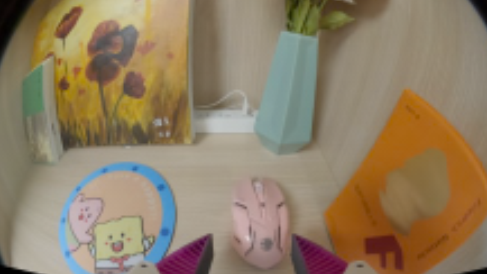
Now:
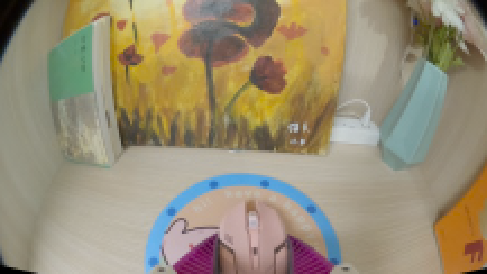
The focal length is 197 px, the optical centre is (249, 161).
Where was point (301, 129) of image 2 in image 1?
[164, 123]
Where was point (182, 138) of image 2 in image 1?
[93, 139]
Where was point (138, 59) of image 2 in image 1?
[67, 85]
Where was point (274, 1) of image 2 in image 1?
[134, 28]
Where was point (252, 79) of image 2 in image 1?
[124, 90]
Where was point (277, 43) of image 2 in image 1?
[136, 60]
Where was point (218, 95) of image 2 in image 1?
[107, 105]
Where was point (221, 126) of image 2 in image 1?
[112, 128]
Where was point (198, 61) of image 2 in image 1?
[95, 83]
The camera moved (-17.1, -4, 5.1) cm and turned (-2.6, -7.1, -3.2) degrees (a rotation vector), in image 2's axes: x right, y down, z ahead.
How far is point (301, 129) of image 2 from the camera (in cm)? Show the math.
Match in image 1: (164, 123)
Lens distortion: too large to triangulate
Depth by eye ≈ 26.2 cm
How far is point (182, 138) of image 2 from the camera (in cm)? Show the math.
Match in image 1: (93, 139)
Lens distortion: too large to triangulate
Depth by eye ≈ 28.1 cm
